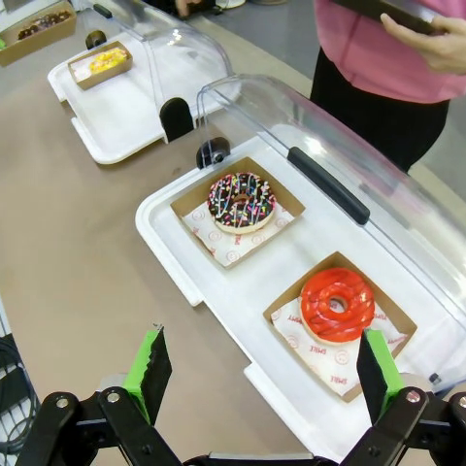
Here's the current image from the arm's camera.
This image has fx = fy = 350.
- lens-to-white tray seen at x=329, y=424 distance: 36.1 centimetres
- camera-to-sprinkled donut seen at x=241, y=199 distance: 47.7 centimetres
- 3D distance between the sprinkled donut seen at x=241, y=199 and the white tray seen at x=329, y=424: 31.0 centimetres
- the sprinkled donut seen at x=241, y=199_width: 8.9 centimetres
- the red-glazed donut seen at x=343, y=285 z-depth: 40.8 centimetres
